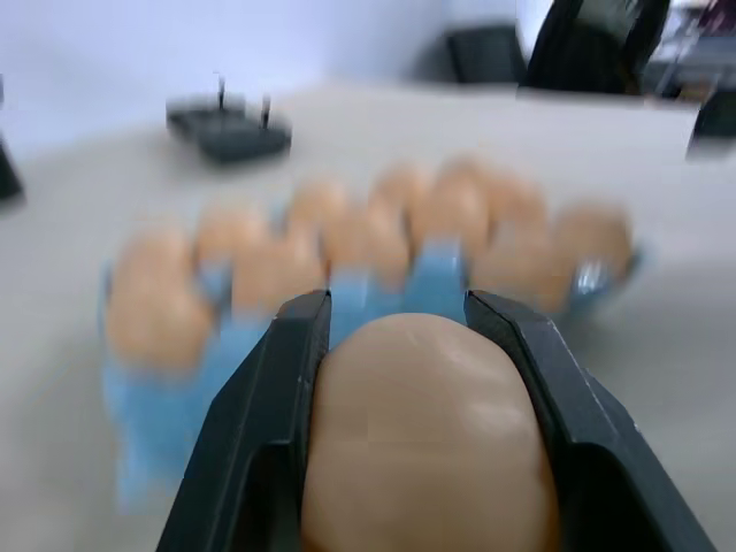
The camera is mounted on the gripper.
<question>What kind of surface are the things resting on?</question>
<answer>They are on a plain, pale surface that looks like a tabletop.</answer>
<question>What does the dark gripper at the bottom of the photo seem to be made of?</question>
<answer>Dark, hard plastic</answer>
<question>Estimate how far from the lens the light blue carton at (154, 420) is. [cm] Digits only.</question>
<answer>15.2</answer>
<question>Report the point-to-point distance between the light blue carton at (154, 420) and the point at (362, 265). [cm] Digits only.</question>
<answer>10.0</answer>
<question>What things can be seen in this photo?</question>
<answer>A dark gripper holding a brown egg-like object, a light blue carton of similar brown objects, and some blurry dark items in the background.</answer>
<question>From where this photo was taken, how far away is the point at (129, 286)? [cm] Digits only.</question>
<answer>17.6</answer>
